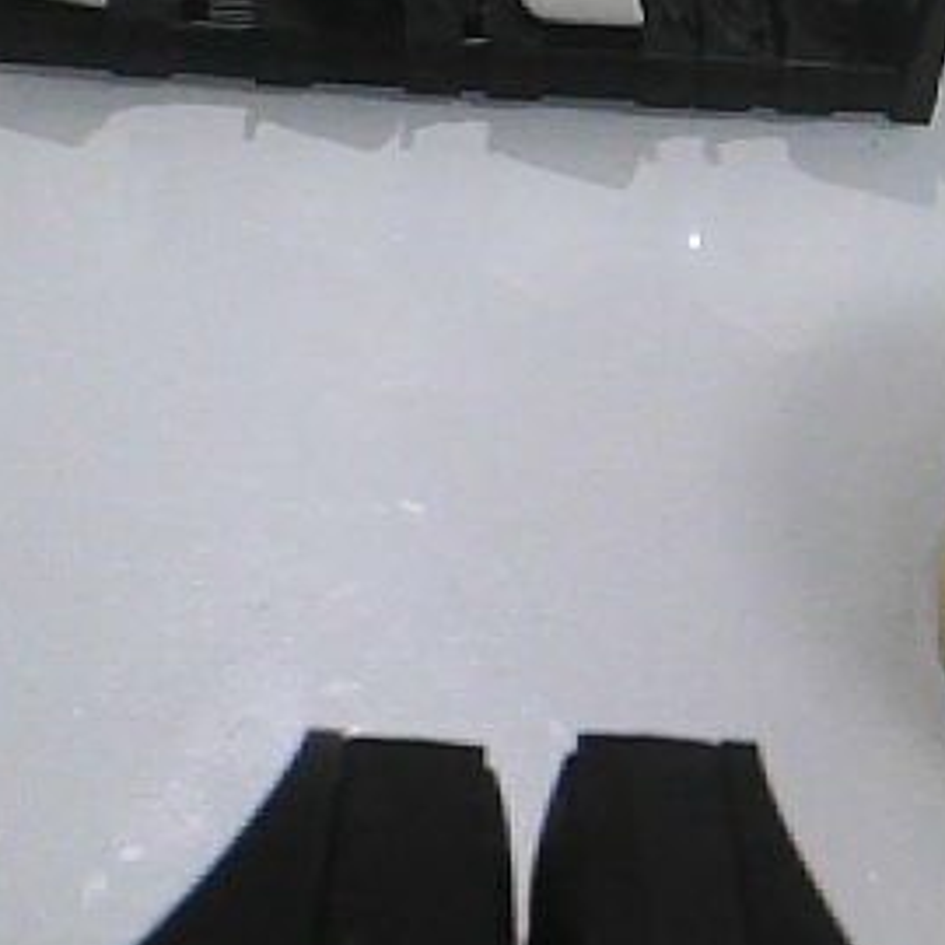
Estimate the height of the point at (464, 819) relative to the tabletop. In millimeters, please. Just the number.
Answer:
296
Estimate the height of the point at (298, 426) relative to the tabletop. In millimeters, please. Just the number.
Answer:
0
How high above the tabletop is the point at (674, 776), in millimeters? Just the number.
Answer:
294
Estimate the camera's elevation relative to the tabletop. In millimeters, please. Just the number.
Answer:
387
